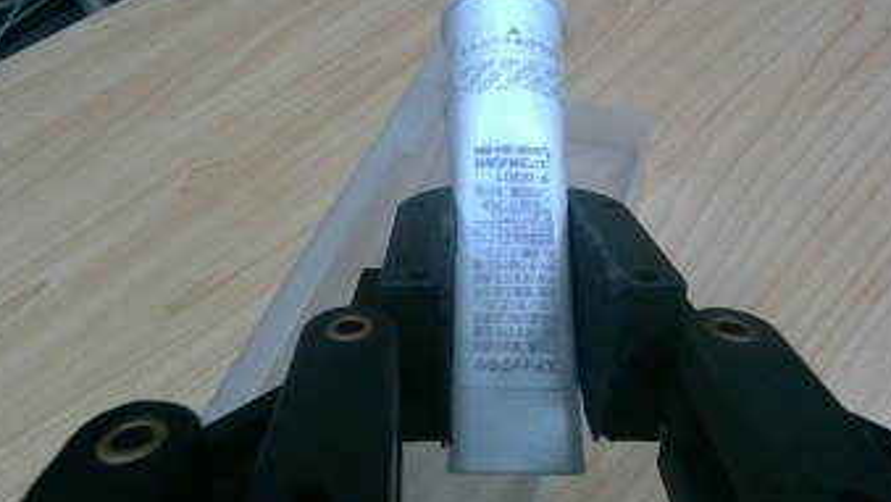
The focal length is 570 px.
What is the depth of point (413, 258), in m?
0.083
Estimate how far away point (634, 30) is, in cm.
27.2
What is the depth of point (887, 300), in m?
0.176
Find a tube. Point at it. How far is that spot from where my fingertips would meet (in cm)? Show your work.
Where the fingertips would meet: pixel (503, 259), depth: about 11.4 cm
Tube: pixel (511, 222), depth: about 9.8 cm
Ahead = object depth - fingertip depth = 9.8 - 11.4 = -1.6 cm
Right of the fingertips: about 0.0 cm
Down from the fingertips: about -0.7 cm
Distance = sqrt(ahead^2 + right^2 + down^2) = sqrt((-1.6)^2 + 0.0^2 + (-0.7)^2) = 1.7 cm
